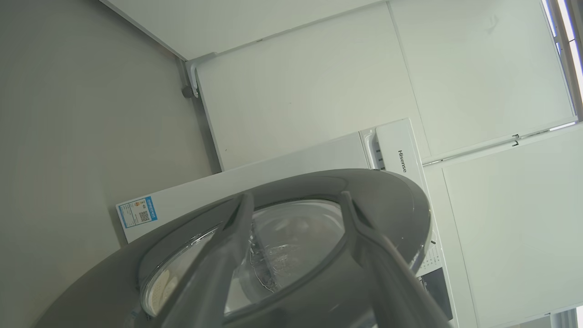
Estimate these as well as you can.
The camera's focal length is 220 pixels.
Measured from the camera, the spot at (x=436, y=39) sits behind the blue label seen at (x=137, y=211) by thirty-nine centimetres.
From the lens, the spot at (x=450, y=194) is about ninety-three centimetres away.
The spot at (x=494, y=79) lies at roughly eighty-eight centimetres from the camera.
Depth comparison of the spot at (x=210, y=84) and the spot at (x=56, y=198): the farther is the spot at (x=210, y=84).
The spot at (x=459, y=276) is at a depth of ninety-four centimetres.
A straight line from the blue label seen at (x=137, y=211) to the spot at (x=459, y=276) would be one hundred twenty-three centimetres long.
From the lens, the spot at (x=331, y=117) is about ninety-six centimetres away.
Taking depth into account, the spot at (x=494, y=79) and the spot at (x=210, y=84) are one hundred twenty-three centimetres apart.
